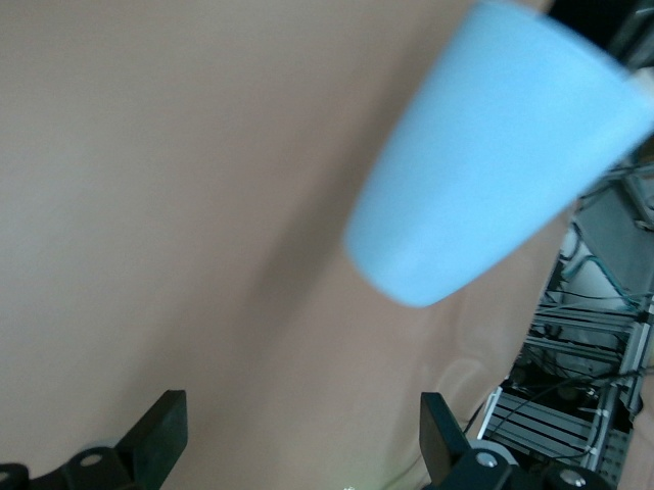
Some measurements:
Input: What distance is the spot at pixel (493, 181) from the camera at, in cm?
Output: 26.5 cm from the camera.
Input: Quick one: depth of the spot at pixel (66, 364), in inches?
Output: 17.8 in.
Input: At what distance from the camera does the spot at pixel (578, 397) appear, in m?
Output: The depth is 1.500 m.
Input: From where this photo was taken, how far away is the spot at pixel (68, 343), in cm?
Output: Close to 45.4 cm.
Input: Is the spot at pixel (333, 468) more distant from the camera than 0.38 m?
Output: Yep.
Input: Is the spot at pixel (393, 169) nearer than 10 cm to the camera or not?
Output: Nope.
